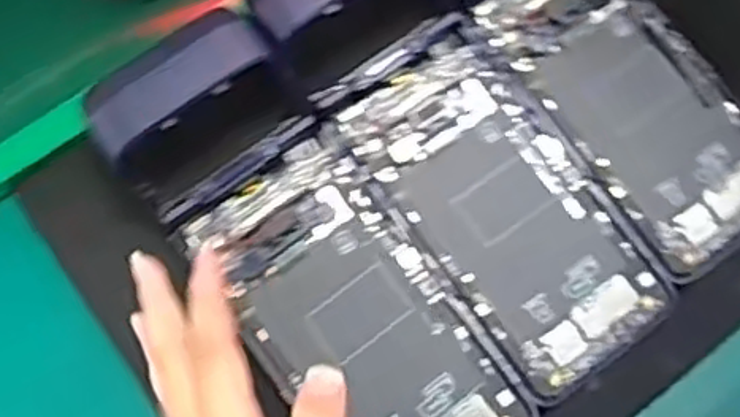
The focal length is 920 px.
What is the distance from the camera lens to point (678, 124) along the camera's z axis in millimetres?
411

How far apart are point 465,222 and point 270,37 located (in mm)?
116

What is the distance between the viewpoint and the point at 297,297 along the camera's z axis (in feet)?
1.292

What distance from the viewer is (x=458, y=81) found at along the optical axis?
41.6 cm

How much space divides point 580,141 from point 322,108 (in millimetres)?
118

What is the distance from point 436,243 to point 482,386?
0.064 meters

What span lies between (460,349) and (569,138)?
0.352ft

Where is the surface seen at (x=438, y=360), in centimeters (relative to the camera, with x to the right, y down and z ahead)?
(2.9, 6.4, 38.9)

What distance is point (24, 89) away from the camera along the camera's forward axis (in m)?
0.432

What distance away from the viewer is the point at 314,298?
394mm

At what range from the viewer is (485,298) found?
394mm

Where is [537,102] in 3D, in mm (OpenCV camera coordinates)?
(77, -48, 414)

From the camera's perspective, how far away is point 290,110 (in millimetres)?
422

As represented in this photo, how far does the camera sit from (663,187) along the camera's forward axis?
0.404m

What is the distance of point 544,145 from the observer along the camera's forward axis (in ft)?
1.348

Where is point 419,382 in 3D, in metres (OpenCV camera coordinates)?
(0.021, 0.073, 0.386)

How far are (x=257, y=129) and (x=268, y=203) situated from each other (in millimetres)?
40

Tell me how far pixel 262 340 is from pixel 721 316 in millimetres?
211
